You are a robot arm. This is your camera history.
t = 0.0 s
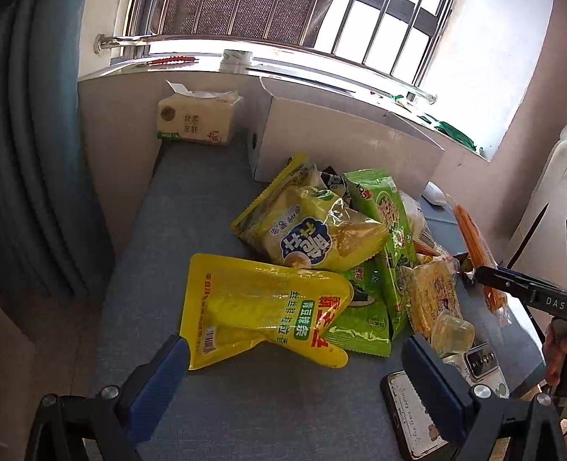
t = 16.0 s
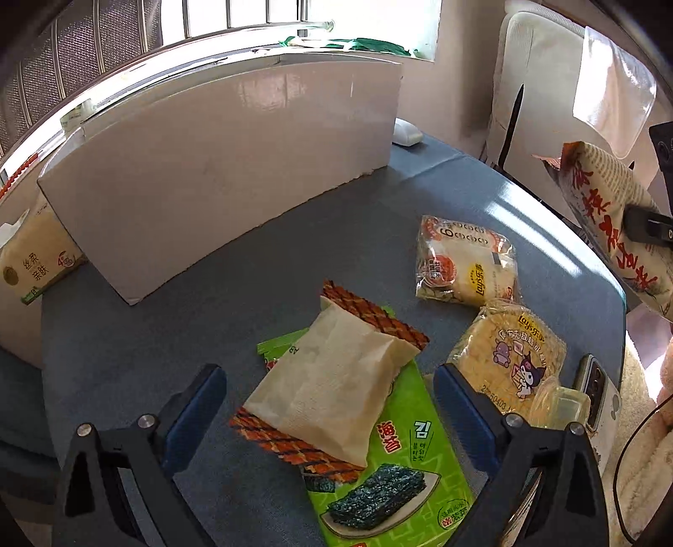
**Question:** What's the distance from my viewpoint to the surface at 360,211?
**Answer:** 208 millimetres

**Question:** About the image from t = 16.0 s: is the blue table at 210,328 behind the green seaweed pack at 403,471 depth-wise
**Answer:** yes

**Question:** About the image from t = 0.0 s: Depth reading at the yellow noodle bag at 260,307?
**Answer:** 161 millimetres

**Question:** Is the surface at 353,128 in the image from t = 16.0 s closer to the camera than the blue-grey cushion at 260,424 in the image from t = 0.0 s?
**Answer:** no

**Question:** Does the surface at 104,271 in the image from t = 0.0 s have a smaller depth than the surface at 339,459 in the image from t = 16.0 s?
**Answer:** no

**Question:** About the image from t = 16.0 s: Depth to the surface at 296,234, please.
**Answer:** 190 millimetres

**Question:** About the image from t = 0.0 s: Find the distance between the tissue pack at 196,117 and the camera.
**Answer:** 373 millimetres

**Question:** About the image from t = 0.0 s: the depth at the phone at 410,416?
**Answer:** 134 millimetres

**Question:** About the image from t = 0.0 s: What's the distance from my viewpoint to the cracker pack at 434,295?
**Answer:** 204 millimetres

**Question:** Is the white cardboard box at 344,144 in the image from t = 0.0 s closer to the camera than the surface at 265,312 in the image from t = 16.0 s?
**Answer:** no

